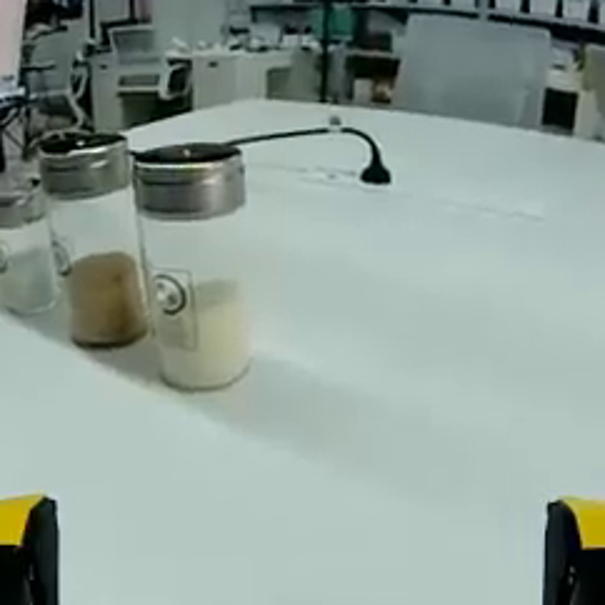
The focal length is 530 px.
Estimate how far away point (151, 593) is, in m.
0.166
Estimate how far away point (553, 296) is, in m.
0.382
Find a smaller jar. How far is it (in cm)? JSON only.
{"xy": [28, 288], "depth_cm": 34.5}
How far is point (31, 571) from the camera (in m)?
0.075
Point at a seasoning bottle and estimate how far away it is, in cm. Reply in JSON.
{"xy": [191, 183], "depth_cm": 23.4}
